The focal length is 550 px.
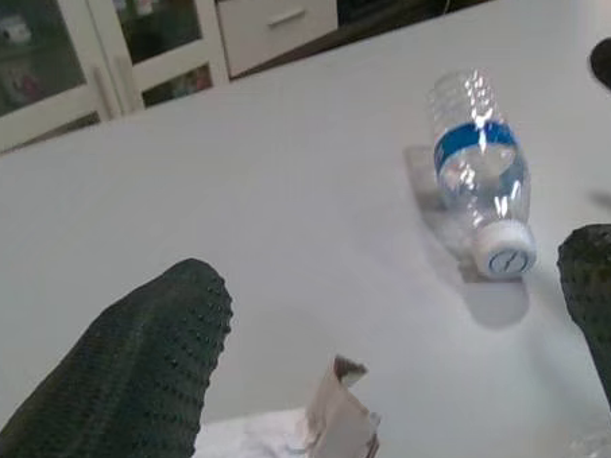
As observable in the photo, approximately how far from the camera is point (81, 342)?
0.074 meters

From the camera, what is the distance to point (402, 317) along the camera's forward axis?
27.5cm

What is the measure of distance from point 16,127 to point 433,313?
102.4 centimetres

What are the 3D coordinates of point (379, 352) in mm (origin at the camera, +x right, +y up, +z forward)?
(35, -59, 258)

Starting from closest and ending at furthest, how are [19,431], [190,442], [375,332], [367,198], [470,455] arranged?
[19,431], [190,442], [470,455], [375,332], [367,198]

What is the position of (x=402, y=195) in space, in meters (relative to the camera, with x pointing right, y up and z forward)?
(0.066, 0.022, 0.367)

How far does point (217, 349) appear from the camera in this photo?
97mm

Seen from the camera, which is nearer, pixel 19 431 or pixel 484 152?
pixel 19 431

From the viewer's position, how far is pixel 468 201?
11.98 inches

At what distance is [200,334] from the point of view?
3.48 inches

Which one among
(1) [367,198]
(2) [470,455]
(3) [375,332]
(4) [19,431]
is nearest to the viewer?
(4) [19,431]

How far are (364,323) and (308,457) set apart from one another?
0.273 ft

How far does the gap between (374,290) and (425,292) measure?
0.028m

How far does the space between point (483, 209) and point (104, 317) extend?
25.2cm

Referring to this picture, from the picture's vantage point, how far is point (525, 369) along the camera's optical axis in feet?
0.779

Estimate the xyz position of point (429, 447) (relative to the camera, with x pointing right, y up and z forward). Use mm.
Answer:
(49, -87, 213)

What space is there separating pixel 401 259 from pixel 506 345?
8.2 centimetres

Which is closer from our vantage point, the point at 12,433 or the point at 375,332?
the point at 12,433

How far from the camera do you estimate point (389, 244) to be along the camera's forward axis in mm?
326

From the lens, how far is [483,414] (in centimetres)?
22.1

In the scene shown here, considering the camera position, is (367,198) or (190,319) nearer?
(190,319)

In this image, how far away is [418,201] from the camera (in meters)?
0.359

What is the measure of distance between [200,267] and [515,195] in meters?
0.240
